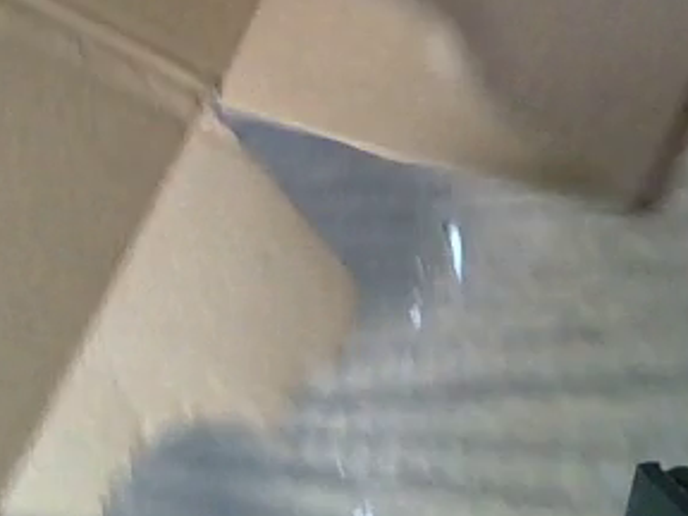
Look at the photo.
Prompt: What is the distance between the camera and the spot at pixel (443, 438)?
[A] 12.0 cm
[B] 20.1 cm
Response: [B] 20.1 cm

Prompt: Distance of the spot at pixel (481, 194) from the lens?
[A] 97.2 cm
[B] 44.5 cm
[C] 20.4 cm
Response: [C] 20.4 cm

Prompt: Camera distance of the spot at pixel (483, 445)?
[A] 5.6 cm
[B] 10.4 cm
[C] 19.3 cm
Response: [C] 19.3 cm

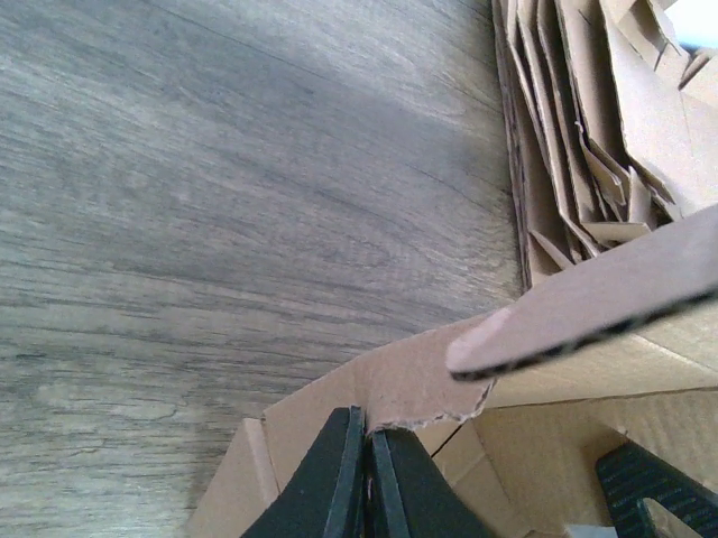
Prompt: What is the distance between the camera and the spot at pixel (292, 187)?
[A] 14.5 cm
[B] 23.2 cm
Response: [B] 23.2 cm

Prompt: Distance of the spot at pixel (156, 187) from the lens?
[A] 28.6 cm
[B] 19.3 cm
[C] 42.4 cm
[D] 13.0 cm
Response: [B] 19.3 cm

Prompt: Camera distance of the spot at pixel (699, 432)?
[A] 3.2 cm
[B] 6.4 cm
[C] 12.7 cm
[D] 25.1 cm
Response: [C] 12.7 cm

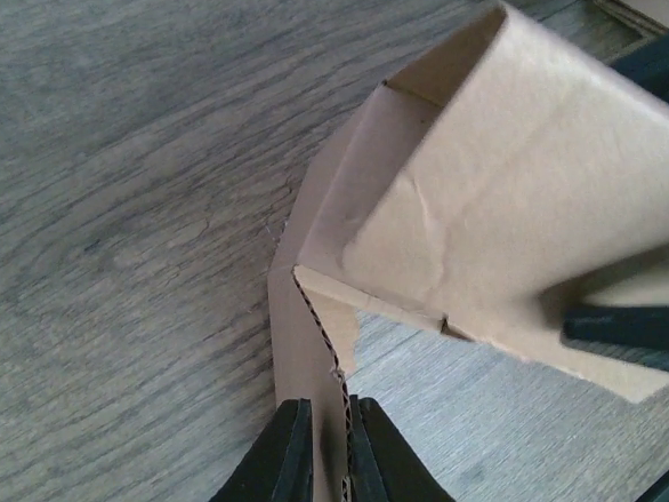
Prompt: What is the distance between the camera and the spot at pixel (39, 138)?
[A] 14.0 cm
[B] 9.7 cm
[C] 20.0 cm
[D] 28.7 cm
Response: [C] 20.0 cm

Prompt: Distance of the spot at pixel (581, 92) from the lens?
[A] 3.9 cm
[B] 7.1 cm
Response: [B] 7.1 cm

Prompt: Camera distance of the spot at pixel (135, 21)?
[A] 46.7 cm
[B] 9.8 cm
[C] 21.4 cm
[D] 4.5 cm
Response: [C] 21.4 cm

